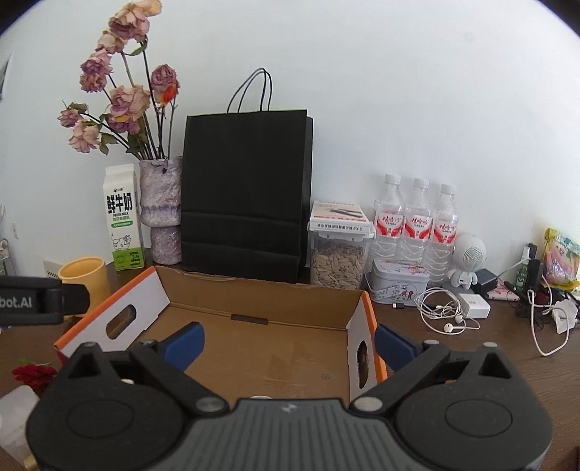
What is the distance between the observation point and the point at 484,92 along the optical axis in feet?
1.29

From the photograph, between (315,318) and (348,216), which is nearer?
(315,318)

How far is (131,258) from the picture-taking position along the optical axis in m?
0.53

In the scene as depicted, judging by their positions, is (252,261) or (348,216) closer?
(348,216)

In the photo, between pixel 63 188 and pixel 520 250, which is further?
pixel 63 188

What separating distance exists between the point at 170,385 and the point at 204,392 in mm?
10

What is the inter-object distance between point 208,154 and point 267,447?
51.5 centimetres

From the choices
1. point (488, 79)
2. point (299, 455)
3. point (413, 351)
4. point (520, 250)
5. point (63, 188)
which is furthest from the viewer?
point (63, 188)

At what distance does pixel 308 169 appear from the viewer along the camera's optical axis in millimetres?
472

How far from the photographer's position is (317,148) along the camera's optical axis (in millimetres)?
526

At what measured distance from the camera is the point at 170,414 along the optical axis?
49mm

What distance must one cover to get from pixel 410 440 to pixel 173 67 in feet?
2.53

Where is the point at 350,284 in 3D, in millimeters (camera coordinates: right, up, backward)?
(111, -42, -492)

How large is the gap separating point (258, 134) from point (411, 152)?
0.31 metres

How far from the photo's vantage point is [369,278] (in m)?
0.51

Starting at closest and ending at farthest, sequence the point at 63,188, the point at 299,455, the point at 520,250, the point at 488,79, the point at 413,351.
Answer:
1. the point at 299,455
2. the point at 413,351
3. the point at 488,79
4. the point at 520,250
5. the point at 63,188

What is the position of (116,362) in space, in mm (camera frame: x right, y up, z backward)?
(-60, -35, -74)

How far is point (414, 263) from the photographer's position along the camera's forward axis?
19.25 inches

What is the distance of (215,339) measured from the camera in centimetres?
35.3

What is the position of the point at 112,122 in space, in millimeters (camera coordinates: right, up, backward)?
(-334, 262, -374)

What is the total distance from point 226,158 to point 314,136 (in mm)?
189

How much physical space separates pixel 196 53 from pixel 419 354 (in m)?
0.73

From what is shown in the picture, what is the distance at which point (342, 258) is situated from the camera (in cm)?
47.7
